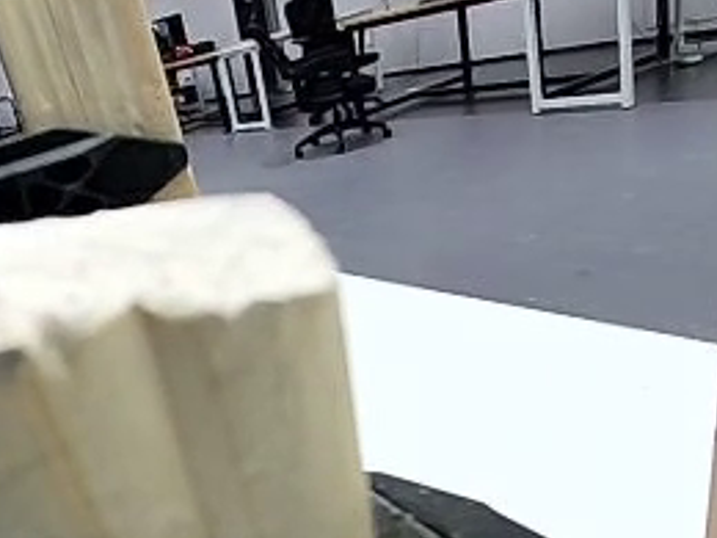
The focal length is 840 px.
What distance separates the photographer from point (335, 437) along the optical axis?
0.060 meters

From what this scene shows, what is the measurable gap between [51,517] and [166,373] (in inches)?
0.51

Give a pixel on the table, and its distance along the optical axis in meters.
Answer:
[569, 442], 0.473 meters

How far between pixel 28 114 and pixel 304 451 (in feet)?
0.566

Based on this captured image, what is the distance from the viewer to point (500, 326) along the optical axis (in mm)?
646

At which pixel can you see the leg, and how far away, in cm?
(73, 412), 5.2 cm

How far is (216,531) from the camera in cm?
5.8

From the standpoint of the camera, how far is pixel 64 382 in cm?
5.1

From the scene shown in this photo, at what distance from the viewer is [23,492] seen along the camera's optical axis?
5.2 centimetres

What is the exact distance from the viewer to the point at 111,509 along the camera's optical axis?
5.4 centimetres

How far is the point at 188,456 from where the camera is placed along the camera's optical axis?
0.056 metres

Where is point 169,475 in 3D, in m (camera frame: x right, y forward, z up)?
(-0.013, 0.055, -0.014)

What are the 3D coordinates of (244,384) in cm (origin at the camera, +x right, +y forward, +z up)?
(-0.7, 5.6, -0.8)

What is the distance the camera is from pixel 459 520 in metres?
0.074

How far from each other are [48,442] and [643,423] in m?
0.468
